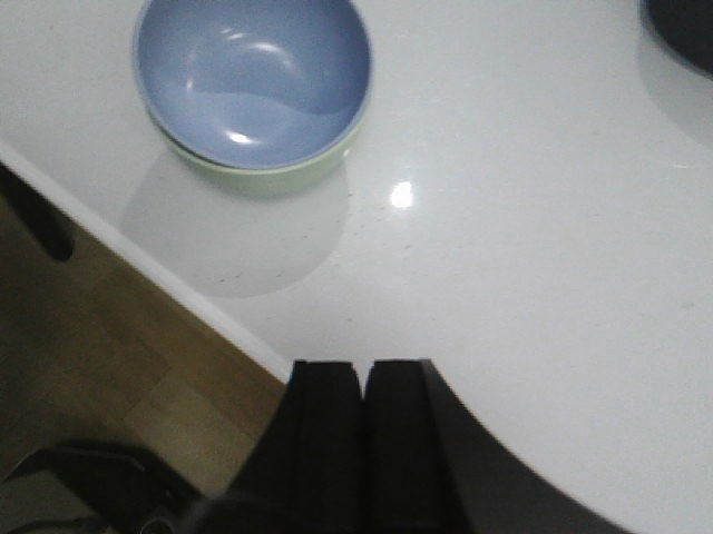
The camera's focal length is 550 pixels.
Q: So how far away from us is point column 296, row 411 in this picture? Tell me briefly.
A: About 9.5 cm from the camera.
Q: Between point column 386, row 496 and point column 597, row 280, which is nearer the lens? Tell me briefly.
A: Point column 386, row 496 is closer to the camera.
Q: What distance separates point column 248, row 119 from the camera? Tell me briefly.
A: 36.2 cm or so.
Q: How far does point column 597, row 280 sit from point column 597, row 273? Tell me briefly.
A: Around 0.5 cm.
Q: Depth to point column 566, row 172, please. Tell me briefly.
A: Approximately 38.1 cm.
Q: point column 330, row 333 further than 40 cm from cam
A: no
